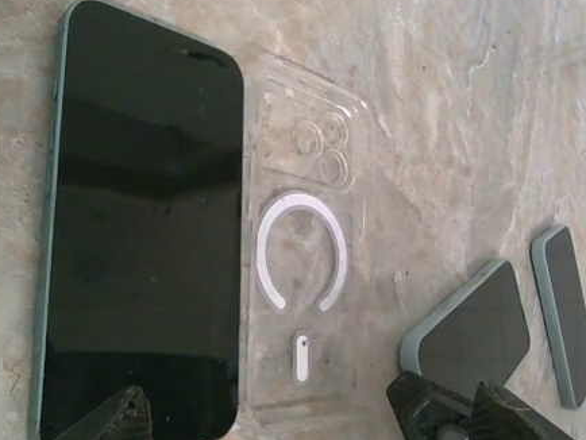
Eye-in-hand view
Camera distance of the point at column 392, row 195?
(1) 147 mm (2) 296 mm
=> 2
distance camera the point at column 322, row 170
(1) 460 mm (2) 1480 mm (3) 256 mm (4) 825 mm
=> 3
Length of the straight line joining the point at column 27, row 95 and the point at column 154, row 331?
(1) 84 mm (2) 559 mm (3) 158 mm (4) 297 mm
=> 1
Compare the depth of the point at column 220, row 204 and the point at column 307, row 209. Which is farther?
(1) the point at column 307, row 209 (2) the point at column 220, row 204
=> 1
what is distance of the point at column 323, row 374 to the camera
(1) 145 mm (2) 389 mm (3) 89 mm (4) 238 mm
=> 4
How far does the point at column 27, row 95 lie from the point of view of this shot?
(1) 165 mm (2) 112 mm
=> 1
distance from camera to the point at column 154, row 331?
(1) 344 mm (2) 174 mm
=> 2
